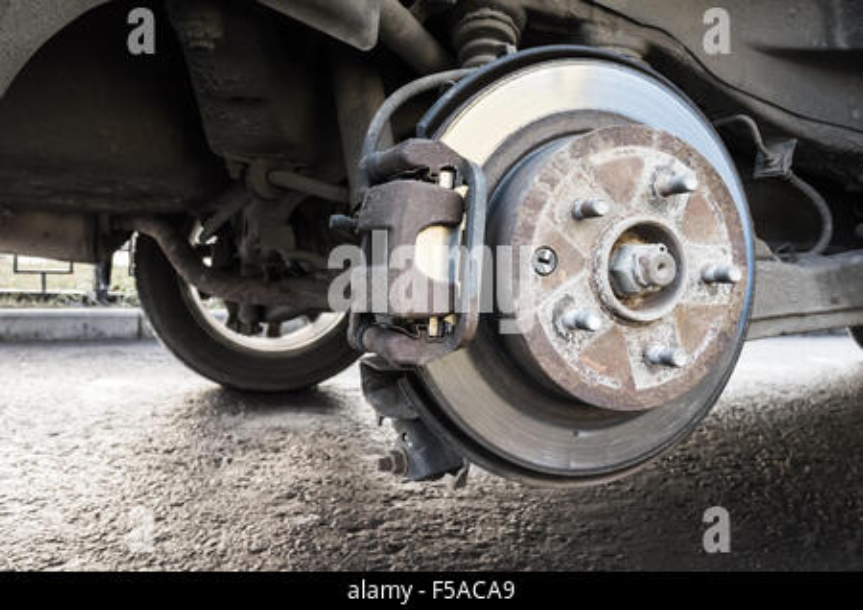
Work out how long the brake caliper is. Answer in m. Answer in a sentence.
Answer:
The object referred to as the brake caliper is roughly 0.15 m long.
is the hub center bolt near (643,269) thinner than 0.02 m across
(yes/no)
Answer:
No
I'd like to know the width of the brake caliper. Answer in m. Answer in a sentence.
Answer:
For the brake caliper, the width is 0.08 m.
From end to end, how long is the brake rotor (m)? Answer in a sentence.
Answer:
The span of the brake rotor along its longest direction is 0.31 m.
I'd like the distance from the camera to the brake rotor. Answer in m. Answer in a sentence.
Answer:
The z-distance from the camera to the brake rotor is 0.64 m.
